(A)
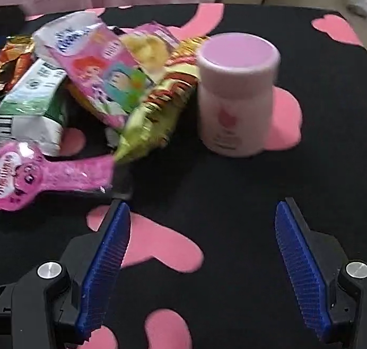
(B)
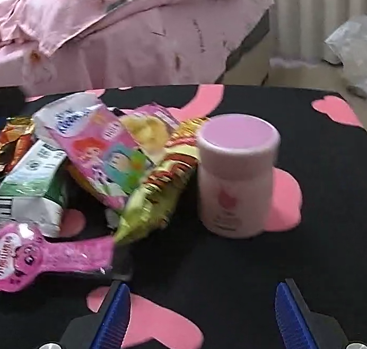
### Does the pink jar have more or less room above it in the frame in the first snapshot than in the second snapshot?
less

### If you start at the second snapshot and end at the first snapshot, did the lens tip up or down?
down

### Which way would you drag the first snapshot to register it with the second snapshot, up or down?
down

